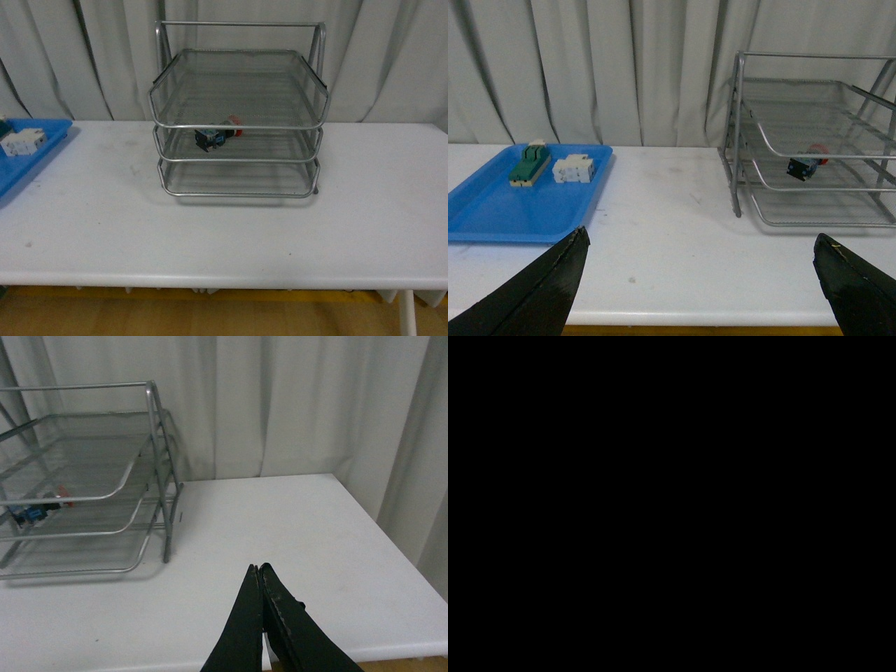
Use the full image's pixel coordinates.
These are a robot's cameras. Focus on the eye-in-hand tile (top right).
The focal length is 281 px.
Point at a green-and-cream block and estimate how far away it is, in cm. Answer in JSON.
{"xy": [529, 164], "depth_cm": 59.8}
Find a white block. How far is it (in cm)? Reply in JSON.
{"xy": [575, 170], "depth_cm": 58.0}
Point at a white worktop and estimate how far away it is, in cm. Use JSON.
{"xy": [672, 232], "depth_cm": 47.5}
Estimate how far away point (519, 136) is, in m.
0.726
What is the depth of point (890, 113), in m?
0.543
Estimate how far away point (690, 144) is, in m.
0.742
